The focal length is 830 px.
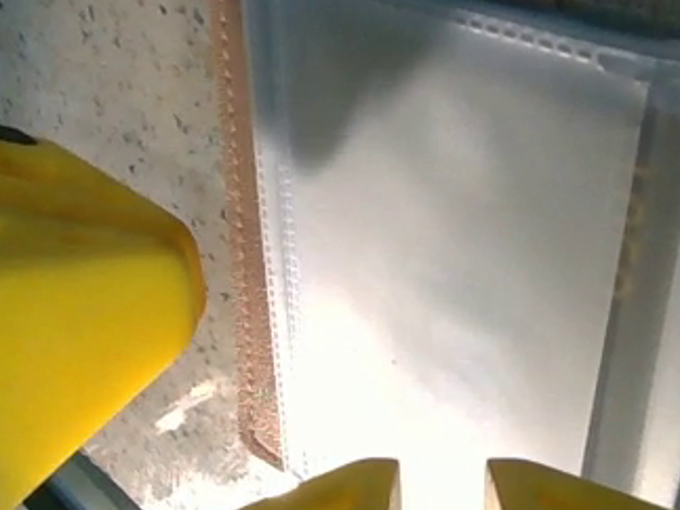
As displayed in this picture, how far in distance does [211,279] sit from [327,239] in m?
0.050

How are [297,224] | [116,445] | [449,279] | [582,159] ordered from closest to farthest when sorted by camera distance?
[582,159] < [449,279] < [297,224] < [116,445]

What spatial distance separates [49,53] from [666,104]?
0.143m

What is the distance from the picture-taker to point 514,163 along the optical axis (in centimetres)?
9.0

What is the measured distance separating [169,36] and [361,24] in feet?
0.175

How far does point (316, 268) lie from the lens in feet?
0.423

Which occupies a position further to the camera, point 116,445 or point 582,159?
point 116,445

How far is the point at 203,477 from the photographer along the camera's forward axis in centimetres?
21.6

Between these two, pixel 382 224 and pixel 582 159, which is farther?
pixel 382 224

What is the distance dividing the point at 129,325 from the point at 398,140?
0.136 ft

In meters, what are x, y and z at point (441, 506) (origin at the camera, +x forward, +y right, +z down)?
(0.132, 0.016, 0.039)

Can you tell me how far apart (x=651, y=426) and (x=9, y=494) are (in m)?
0.075

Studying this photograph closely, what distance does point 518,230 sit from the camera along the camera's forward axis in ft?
0.307

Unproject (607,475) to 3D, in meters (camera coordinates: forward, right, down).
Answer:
(0.100, 0.033, 0.027)

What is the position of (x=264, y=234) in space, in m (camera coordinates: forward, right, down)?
(0.137, -0.012, -0.003)

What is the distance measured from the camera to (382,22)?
98 millimetres

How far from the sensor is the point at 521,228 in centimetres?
9.4

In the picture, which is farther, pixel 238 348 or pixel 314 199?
pixel 238 348

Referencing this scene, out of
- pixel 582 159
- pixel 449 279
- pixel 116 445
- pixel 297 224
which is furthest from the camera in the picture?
pixel 116 445

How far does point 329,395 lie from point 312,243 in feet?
0.097

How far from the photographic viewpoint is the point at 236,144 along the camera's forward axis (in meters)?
0.136

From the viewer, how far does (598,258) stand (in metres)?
0.087

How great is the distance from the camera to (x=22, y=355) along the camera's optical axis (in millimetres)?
99
